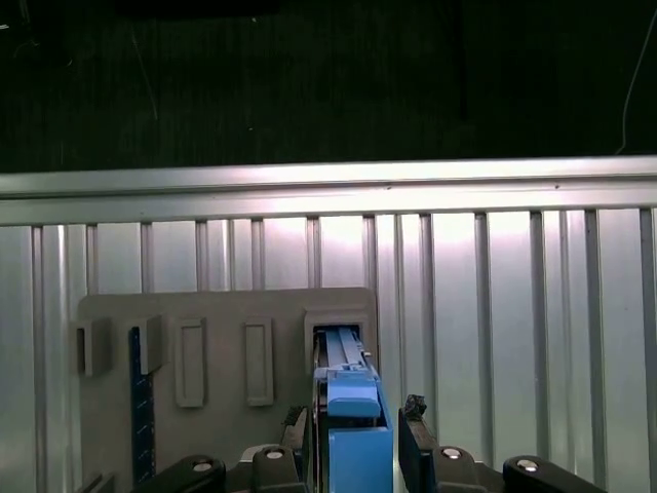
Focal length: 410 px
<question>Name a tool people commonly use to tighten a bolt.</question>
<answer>A wrench</answer>
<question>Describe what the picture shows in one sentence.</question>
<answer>A gripper's black jaws are around a blue object at a slot in a grey panel, with ridged silver metal behind it and a dark area above.</answer>
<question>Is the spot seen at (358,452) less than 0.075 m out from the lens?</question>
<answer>No</answer>
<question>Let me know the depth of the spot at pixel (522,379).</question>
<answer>Roughly 0.286 m</answer>
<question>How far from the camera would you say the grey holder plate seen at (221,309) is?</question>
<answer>Roughly 0.278 m</answer>
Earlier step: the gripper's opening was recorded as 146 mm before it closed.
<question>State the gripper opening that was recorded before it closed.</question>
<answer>146 mm</answer>
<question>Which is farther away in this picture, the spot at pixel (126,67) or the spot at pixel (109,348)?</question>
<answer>The spot at pixel (126,67)</answer>
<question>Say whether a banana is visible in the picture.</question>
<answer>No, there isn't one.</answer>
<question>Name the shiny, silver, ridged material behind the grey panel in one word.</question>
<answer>Metal</answer>
